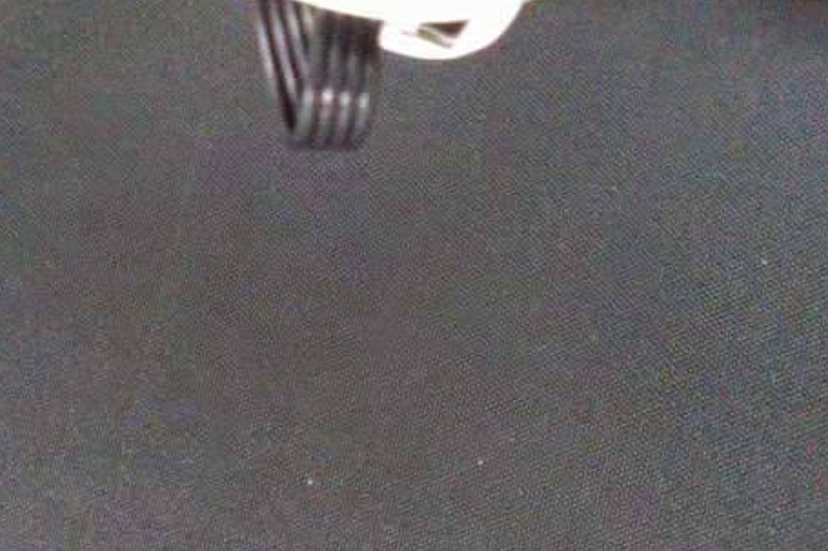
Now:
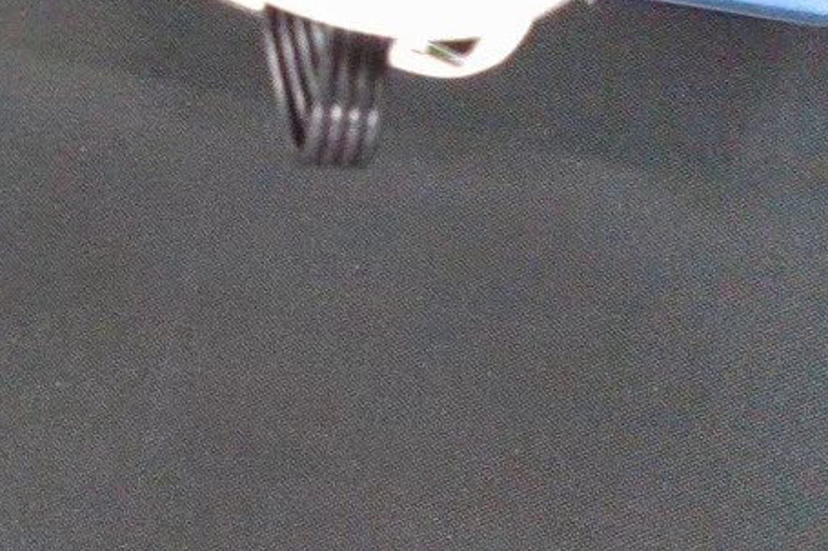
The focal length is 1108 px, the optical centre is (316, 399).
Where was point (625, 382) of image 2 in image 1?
[726, 255]
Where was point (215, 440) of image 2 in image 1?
[234, 328]
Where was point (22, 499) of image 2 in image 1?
[10, 397]
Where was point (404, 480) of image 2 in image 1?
[458, 374]
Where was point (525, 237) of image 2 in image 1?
[606, 80]
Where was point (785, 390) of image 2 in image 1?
out of view
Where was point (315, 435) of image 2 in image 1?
[352, 321]
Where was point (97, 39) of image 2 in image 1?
out of view
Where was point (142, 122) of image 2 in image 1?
out of view
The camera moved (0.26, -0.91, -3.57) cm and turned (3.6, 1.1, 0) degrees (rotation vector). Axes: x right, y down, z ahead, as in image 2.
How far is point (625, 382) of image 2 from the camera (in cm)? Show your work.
Match in image 1: (726, 255)
Lens distortion: small
Corrected for the turn = (726, 255) rotated by (-3.6, -1.1, 0) degrees = (700, 326)
Shift in x = 700 - 625 = 75 px
Pixels from centre = 700 - 316 = 384 px
Depth = (focal length * move right - pixels from centre * move ahead) / shift = (1108 * 0.26 - 384 * (-3.57)) / 75 = (288.08 - (-1370.88)) / 75 = 1658.96 / 75 = 22.1 cm
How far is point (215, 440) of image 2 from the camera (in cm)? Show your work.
Match in image 1: (234, 328)
Lens distortion: small
Corrected for the turn = (234, 328) rotated by (-3.6, -1.1, 0) degrees = (213, 398)
Shift in y = 398 - 440 = -42 px
Pixels from centre = 398 - 399 = -1 px
Depth = (focal length * move down - pixels from centre * move ahead) / shift = (1108 * (-0.91) - (-1) * (-3.57)) / (-42) = (-1008.28 - 3.57) / (-42) = -1011.85 / (-42) = 24.1 cm
